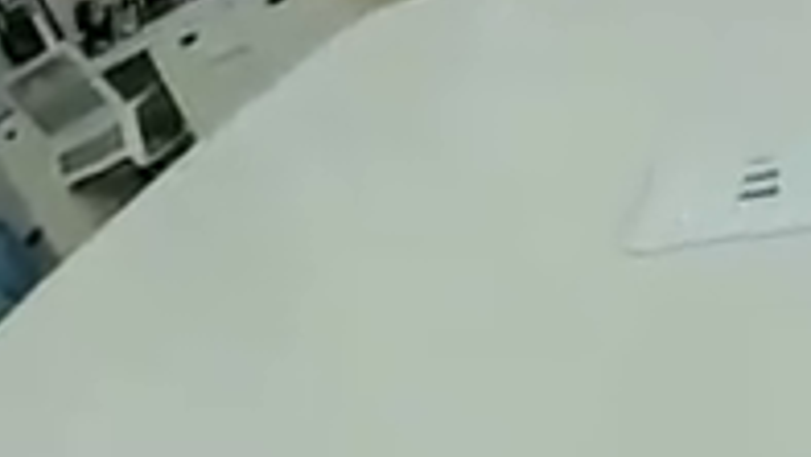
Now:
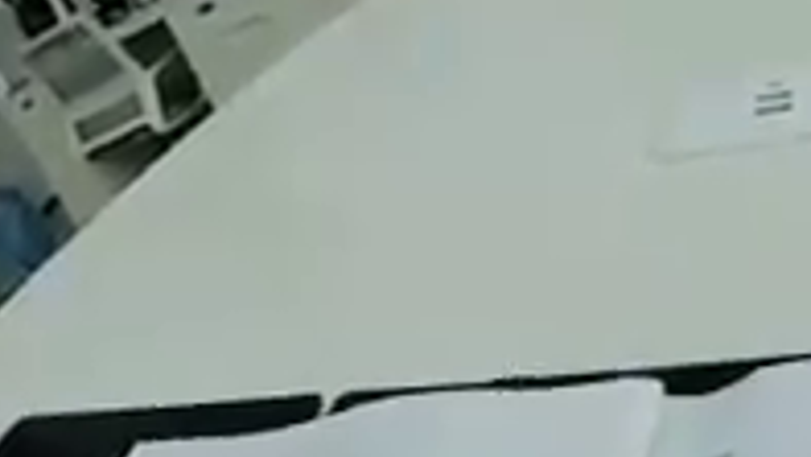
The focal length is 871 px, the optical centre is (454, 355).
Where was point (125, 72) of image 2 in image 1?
[108, 103]
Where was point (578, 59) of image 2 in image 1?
[545, 123]
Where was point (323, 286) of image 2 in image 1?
[253, 393]
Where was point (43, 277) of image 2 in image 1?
out of view
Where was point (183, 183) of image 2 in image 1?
[134, 247]
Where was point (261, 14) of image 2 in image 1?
[244, 45]
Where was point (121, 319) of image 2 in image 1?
[55, 408]
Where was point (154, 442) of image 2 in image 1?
out of view
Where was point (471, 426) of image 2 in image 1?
out of view
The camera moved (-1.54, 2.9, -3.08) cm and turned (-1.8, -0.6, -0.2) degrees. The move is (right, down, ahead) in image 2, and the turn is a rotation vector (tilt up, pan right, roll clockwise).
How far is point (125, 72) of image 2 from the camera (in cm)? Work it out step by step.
Same point in image 1: (108, 103)
Lens distortion: too large to triangulate
Depth ≈ 280.6 cm
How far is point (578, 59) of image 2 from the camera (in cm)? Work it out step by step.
Same point in image 1: (545, 123)
Lens distortion: too large to triangulate
Depth ≈ 40.4 cm
